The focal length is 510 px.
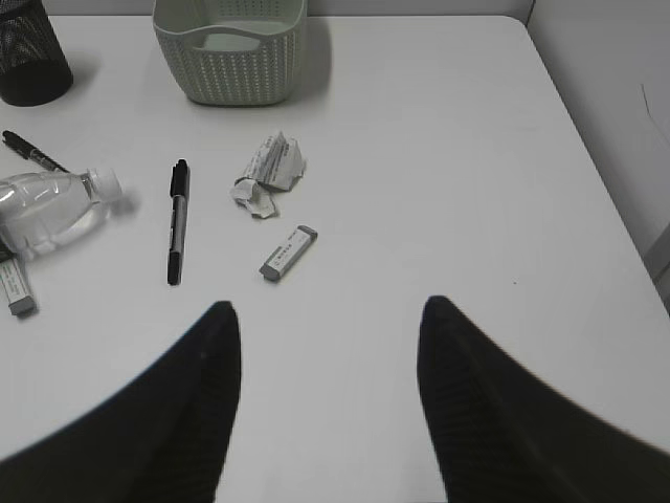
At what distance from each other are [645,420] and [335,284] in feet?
0.763

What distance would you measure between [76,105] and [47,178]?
16.8 cm

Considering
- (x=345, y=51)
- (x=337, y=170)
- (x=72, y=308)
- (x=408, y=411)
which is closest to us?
(x=408, y=411)

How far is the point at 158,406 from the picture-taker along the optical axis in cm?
7.7

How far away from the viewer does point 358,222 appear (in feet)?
1.483

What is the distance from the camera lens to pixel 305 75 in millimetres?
593

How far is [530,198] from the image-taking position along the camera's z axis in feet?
1.553

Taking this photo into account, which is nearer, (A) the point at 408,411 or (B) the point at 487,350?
(B) the point at 487,350

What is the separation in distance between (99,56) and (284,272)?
15.41 inches

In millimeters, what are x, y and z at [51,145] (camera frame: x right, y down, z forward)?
(-282, -86, 512)

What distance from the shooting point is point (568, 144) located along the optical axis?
1.716 ft

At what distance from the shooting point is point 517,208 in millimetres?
467

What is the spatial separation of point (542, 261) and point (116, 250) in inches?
13.93

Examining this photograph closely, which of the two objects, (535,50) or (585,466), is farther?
(535,50)

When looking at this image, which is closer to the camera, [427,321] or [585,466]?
[585,466]

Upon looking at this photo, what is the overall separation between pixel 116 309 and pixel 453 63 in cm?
45.6

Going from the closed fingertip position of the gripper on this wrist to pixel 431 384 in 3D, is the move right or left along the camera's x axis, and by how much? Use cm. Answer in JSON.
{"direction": "right", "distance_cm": 2.1}

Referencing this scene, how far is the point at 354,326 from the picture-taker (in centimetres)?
38.6

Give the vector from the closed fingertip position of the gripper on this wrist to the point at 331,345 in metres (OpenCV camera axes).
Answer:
(-0.003, 0.058, 0.256)

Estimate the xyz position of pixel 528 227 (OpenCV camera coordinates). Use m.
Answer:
(0.167, -0.004, 0.451)

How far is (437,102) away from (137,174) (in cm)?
32.0

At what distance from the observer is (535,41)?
2.229 ft

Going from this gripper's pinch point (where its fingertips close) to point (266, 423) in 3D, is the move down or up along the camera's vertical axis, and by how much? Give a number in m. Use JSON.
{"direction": "down", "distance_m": 0.101}

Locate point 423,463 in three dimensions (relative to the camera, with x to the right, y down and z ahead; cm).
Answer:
(5.4, 14.6, 32.6)

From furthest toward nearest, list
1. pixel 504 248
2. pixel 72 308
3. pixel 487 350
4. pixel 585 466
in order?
1. pixel 504 248
2. pixel 72 308
3. pixel 487 350
4. pixel 585 466

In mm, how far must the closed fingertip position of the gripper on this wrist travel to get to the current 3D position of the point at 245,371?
260

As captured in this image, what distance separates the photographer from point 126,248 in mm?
430
